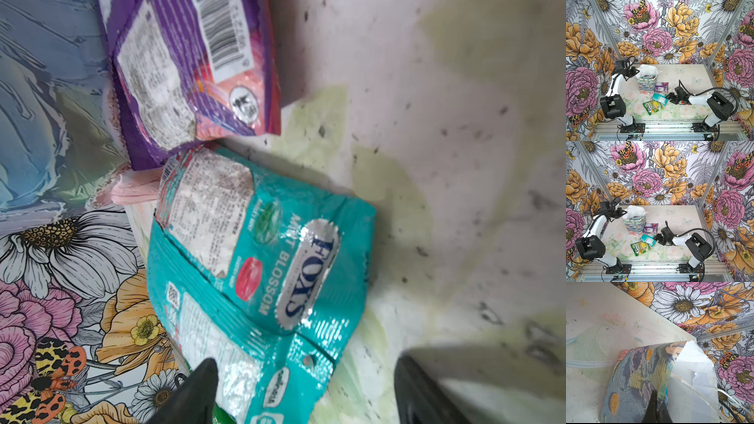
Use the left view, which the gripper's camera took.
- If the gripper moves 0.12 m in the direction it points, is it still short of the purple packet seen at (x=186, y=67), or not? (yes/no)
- No.
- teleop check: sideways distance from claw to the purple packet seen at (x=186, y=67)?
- 0.044 m left.
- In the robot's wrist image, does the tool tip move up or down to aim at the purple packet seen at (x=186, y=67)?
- Up.
